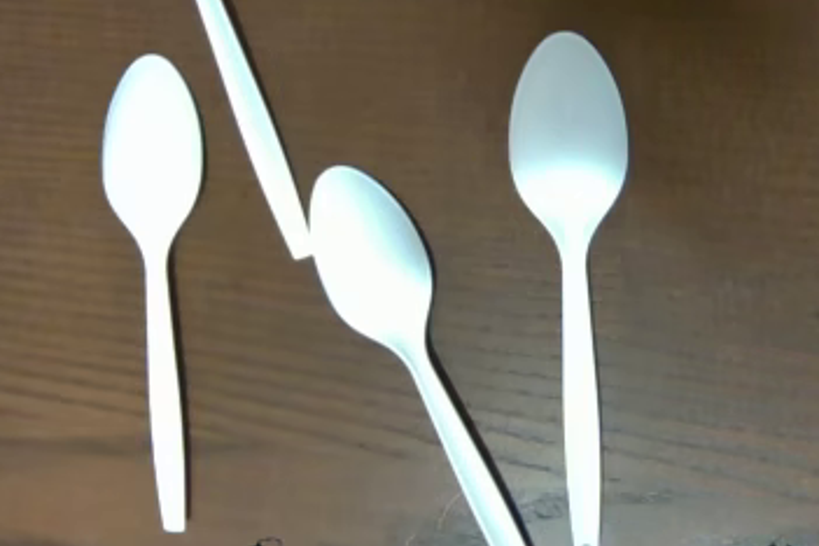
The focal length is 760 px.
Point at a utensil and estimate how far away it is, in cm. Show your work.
Location: (568, 124)
Endpoints: (568, 33), (568, 498)
Apparent size = 498 - 33 = 465 px
True size ≈ 15.1 cm
Distance = focal length · true size / apparent size = 760 · 15.1 / 465 = 24.7 cm
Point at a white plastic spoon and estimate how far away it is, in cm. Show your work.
Location: (152, 134)
Endpoints: (152, 54), (152, 451)
Apparent size = 451 - 54 = 397 px
True size ≈ 14.1 cm
Distance = focal length · true size / apparent size = 760 · 14.1 / 397 = 27.0 cm
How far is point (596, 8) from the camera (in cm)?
23.6
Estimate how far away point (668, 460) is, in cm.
25.0
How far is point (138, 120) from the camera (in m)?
0.261
